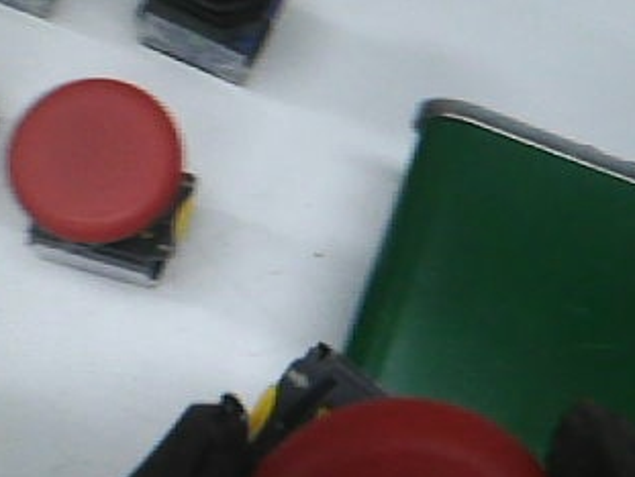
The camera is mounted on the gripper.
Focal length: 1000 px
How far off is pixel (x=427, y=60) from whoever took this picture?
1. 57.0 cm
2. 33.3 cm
2.
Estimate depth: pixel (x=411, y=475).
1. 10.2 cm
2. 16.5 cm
1.
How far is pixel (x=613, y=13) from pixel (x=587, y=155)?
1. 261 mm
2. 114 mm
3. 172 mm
2.
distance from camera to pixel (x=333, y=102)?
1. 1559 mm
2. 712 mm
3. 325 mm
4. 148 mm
3.
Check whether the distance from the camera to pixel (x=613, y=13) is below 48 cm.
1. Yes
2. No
1.
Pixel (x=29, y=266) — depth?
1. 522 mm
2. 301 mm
2.
